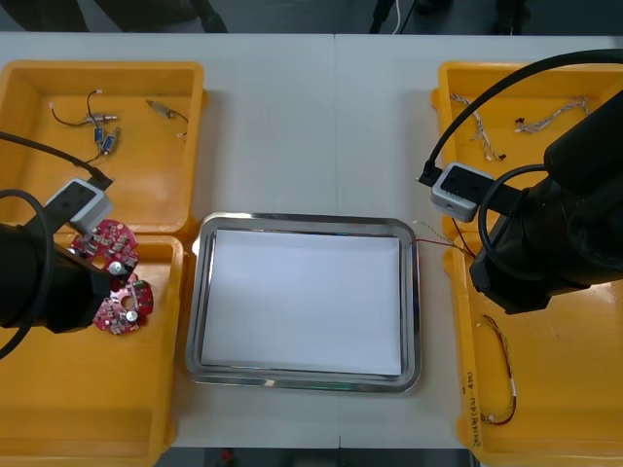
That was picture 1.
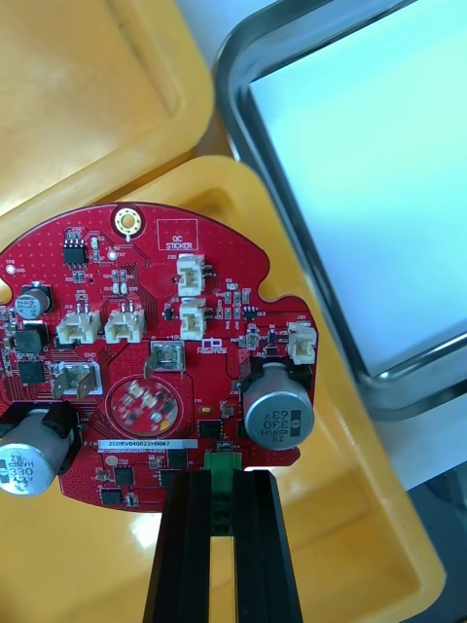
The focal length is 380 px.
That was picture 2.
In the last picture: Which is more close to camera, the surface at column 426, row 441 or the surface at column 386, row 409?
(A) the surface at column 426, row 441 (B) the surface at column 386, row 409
(B)
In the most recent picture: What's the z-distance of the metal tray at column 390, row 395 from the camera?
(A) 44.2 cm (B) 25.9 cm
(B)
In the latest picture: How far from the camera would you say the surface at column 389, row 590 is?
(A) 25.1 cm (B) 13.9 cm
(A)
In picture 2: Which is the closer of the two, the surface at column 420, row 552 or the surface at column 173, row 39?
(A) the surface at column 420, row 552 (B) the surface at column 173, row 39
(B)
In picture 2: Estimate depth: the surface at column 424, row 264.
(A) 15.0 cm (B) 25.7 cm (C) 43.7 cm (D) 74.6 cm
(B)
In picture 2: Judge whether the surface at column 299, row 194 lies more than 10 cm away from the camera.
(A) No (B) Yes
(B)
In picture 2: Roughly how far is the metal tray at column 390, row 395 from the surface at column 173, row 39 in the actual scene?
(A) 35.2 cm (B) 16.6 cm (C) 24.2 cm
(C)
